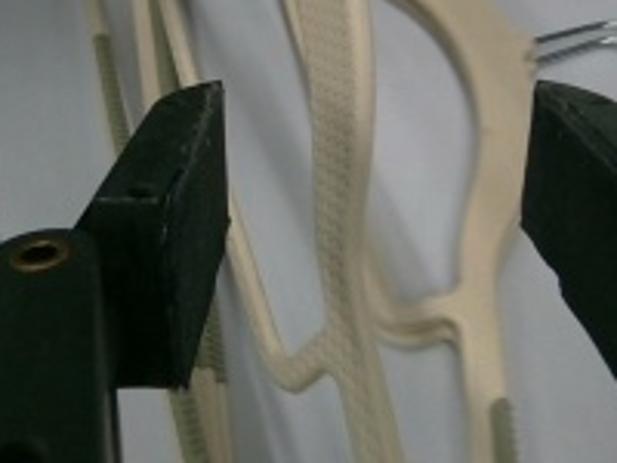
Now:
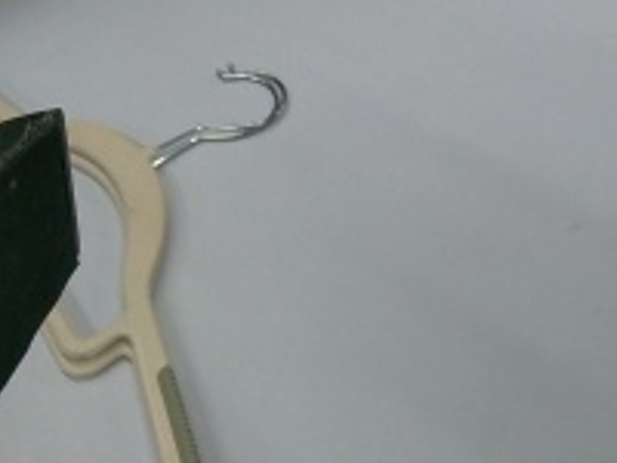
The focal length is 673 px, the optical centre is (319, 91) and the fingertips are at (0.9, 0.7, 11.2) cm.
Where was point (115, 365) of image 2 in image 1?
[434, 347]
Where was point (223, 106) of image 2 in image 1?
out of view
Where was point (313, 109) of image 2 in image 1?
out of view
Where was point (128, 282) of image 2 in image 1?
[466, 241]
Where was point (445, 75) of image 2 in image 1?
out of view
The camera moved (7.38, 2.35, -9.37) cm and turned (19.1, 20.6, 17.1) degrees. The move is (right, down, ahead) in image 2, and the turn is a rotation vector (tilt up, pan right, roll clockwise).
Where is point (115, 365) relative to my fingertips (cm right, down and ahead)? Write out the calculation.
Match in image 1: (434, 347)
Lens distortion: small
With the camera's turn undone = (434, 347) rotated by (-19.1, -20.6, -17.1) degrees = (312, 624)
Disparity in y = 624 - 365 = 259 px
Pixels from centre = 624 - 91 = 533 px
Depth = (focal length × move down - pixels from centre × move ahead) / disparity = (673 × 2.35 - 533 × (-9.37)) / 259 = (1581.55 - (-4994.21)) / 259 = 6575.76 / 259 = 25.4 cm
Right of the camera = (x - centre x) × depth / focal length = (115 - 319) × 25.4 / 673 = -7.7 cm
Down from the camera = (y - centre y) × depth / focal length = (365 - 91) × 25.4 / 673 = 10.3 cm
Offset = (right, down, depth) - fingertips = (-7.7, 10.3, 25.4) - (0.9, 0.7, 11.2) = (-8.6, 9.6, 14.2) cm
Between the fingers? no
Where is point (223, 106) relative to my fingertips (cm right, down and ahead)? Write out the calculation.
Match in image 1: out of view, so can't triangulate
Estimated depth ≈ 35.1 cm
Right of the camera = (x - centre x) × depth / focal length = (223 - 319) × 35.1 / 673 = -5.0 cm
Down from the camera = (y - centre y) × depth / focal length = (106 - 91) × 35.1 / 673 = 0.8 cm
Offset = (right, down, depth) - fingertips = (-5.0, 0.8, 35.1) - (0.9, 0.7, 11.2) = (-5.9, 0.1, 23.9) cm
Between the fingers? no
